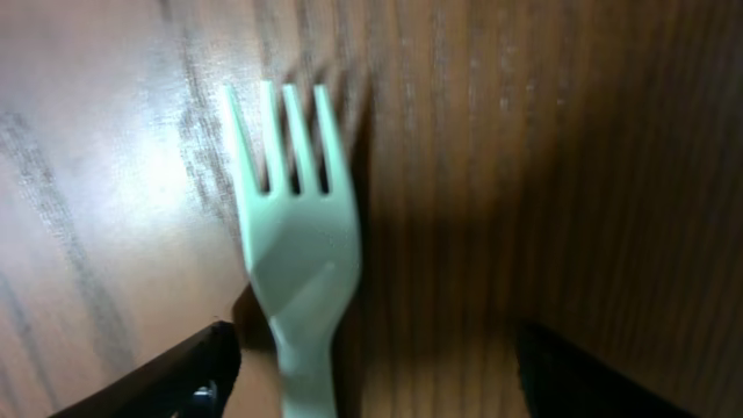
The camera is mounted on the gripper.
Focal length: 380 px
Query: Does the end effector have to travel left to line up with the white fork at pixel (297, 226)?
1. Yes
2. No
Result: 1
